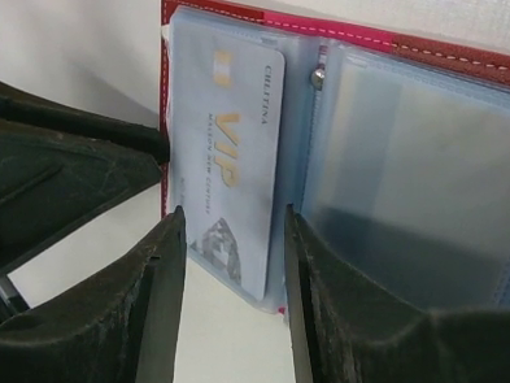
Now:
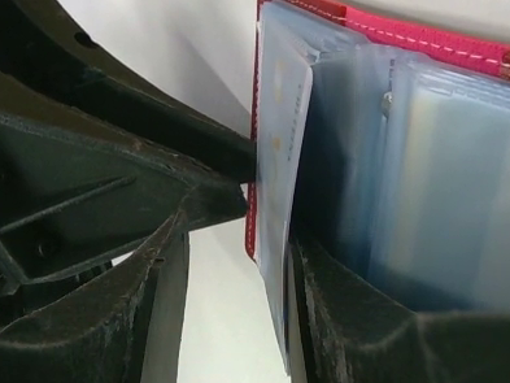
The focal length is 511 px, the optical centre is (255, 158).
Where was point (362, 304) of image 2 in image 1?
on the gripper
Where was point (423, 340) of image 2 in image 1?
on the gripper
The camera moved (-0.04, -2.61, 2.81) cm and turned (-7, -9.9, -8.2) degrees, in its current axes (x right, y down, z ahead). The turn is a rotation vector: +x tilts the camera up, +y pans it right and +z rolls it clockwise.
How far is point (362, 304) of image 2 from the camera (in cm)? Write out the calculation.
In image 1: it moves with the camera, so can't triangulate
Depth ≈ 8.2 cm
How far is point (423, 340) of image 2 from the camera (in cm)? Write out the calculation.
In image 1: it moves with the camera, so can't triangulate
Depth ≈ 3.5 cm
